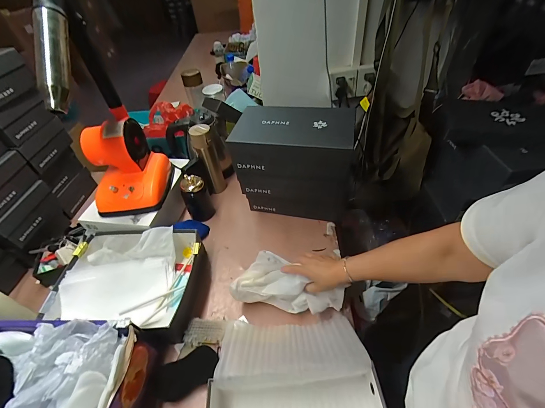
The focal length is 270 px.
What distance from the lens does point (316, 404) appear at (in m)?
0.502

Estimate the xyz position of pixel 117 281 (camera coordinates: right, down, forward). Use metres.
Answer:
(-0.393, 0.198, 0.683)

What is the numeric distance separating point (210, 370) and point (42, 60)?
0.687 metres

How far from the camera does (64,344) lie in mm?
450

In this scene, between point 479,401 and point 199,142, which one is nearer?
point 479,401

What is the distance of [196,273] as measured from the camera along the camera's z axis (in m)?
0.708

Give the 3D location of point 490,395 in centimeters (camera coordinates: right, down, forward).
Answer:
(18.9, 16.6, 23.3)

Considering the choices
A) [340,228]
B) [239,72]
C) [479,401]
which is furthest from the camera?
[239,72]

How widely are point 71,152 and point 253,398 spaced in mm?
936

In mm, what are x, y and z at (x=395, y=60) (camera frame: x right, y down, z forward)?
(387, -453, 848)

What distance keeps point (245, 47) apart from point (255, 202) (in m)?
1.221

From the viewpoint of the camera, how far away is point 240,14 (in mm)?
2119

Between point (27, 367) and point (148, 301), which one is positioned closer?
point (27, 367)

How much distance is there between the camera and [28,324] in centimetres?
51.7

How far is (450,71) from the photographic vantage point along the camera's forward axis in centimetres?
80.7

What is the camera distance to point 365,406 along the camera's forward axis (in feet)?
1.632

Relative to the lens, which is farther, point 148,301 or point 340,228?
point 340,228

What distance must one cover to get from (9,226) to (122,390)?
0.548 m

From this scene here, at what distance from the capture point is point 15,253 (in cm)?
72.6

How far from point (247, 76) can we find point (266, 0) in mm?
657

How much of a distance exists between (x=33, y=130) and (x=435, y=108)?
120.4cm

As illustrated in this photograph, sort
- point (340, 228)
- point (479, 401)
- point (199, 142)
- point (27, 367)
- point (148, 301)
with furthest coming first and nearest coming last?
1. point (340, 228)
2. point (199, 142)
3. point (148, 301)
4. point (27, 367)
5. point (479, 401)

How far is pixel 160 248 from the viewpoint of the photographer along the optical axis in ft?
2.344
